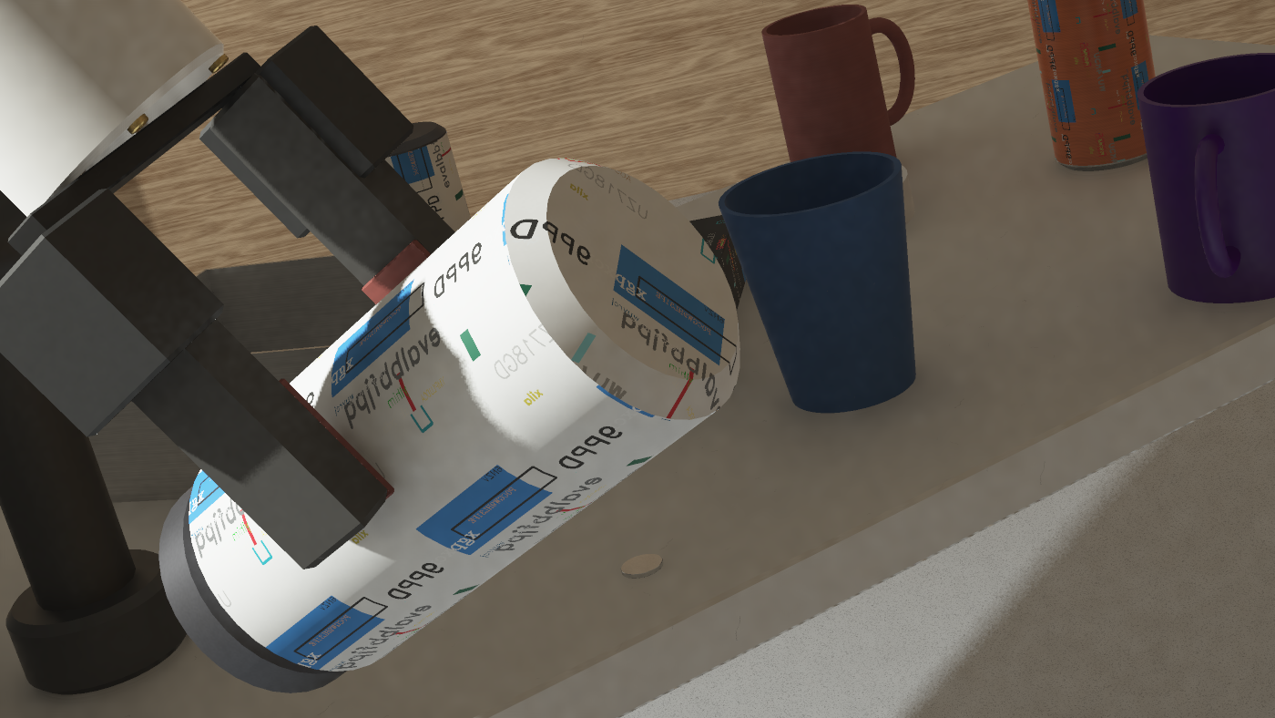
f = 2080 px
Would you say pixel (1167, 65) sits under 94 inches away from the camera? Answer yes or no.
yes

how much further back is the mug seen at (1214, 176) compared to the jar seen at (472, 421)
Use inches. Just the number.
20.8

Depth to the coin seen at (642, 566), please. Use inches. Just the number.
35.0

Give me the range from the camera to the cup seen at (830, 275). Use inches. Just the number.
37.9

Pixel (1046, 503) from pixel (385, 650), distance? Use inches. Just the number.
82.0

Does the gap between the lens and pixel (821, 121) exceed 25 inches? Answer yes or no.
yes

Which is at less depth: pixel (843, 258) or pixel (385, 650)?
pixel (385, 650)

